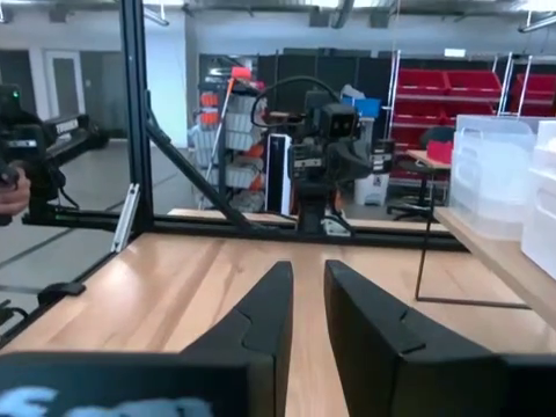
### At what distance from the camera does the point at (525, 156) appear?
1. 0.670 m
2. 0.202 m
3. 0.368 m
3.

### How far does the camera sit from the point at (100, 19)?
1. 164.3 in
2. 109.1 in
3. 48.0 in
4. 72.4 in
1.

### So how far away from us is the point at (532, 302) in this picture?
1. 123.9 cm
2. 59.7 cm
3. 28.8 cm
3.

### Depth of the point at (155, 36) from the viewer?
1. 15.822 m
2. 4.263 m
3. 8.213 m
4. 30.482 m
2.

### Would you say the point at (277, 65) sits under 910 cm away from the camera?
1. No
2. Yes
2.

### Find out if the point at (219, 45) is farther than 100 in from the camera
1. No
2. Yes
2.

